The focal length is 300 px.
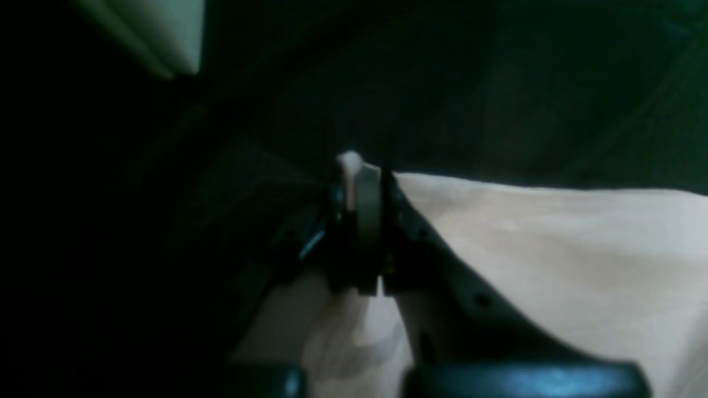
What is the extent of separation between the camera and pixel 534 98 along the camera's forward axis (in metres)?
0.209

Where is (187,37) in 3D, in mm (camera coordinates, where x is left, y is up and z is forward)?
(88, 84, 153)

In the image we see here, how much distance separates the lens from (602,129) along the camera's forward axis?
22.0 centimetres

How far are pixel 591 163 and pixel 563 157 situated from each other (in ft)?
0.080

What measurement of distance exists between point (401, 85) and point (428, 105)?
22 mm

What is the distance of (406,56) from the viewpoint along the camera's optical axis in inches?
7.52

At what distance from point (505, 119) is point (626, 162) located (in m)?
0.108

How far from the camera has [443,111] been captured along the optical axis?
0.647ft

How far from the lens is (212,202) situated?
0.172m

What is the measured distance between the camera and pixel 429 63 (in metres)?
0.194

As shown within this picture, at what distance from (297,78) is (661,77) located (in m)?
0.277

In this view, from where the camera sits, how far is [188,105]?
6.61 inches

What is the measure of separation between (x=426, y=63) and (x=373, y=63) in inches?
1.39

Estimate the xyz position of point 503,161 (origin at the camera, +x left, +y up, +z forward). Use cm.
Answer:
(-9.9, 2.8, 20.6)

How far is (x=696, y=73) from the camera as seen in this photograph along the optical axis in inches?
9.24

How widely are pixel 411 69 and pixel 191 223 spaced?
16.3 centimetres

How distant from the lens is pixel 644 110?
0.227 meters

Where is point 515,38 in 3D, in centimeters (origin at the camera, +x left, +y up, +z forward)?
(-10.7, 11.2, 20.5)
